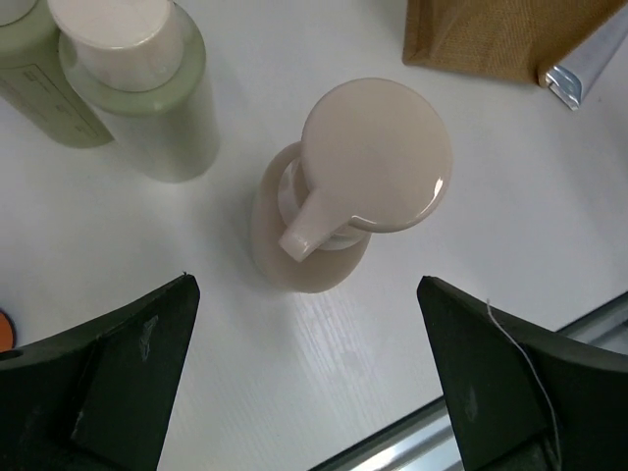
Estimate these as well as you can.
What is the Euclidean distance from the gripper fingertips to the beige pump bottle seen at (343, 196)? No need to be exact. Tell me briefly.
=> I estimate 5 cm.
